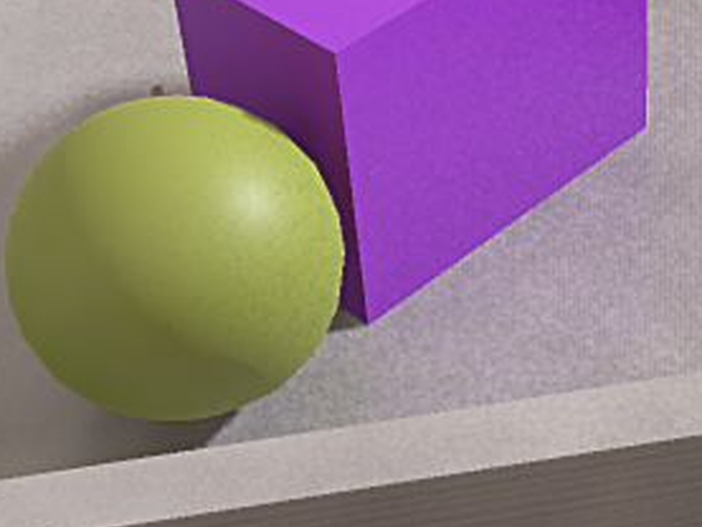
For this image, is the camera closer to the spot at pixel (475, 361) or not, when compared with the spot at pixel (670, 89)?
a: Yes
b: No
a
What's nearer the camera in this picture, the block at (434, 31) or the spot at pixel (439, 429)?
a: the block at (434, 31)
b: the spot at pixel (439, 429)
b
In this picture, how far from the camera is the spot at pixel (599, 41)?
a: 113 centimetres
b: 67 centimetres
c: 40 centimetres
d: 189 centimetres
c
